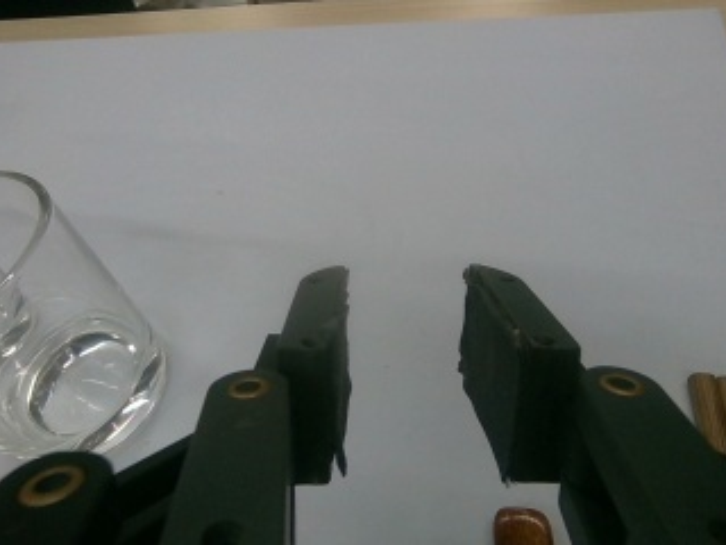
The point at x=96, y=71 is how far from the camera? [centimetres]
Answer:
38.2 centimetres
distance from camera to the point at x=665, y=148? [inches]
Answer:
9.1 inches
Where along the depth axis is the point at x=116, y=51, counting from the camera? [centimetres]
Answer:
39.9 centimetres
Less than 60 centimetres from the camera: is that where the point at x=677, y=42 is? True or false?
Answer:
true
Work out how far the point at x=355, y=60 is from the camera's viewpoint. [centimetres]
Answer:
32.6 centimetres
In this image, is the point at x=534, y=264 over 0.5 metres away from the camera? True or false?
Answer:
false
